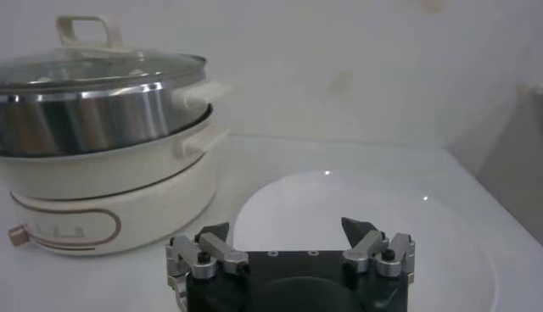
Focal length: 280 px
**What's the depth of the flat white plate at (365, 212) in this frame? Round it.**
0.44m

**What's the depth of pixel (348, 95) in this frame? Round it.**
0.64m

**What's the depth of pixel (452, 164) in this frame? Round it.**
0.59m

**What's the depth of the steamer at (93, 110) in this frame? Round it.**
0.28m

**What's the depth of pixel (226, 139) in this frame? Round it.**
0.71m

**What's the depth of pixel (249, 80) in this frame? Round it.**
0.65m

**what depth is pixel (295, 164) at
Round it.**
0.59m

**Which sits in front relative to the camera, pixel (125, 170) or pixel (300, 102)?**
pixel (125, 170)

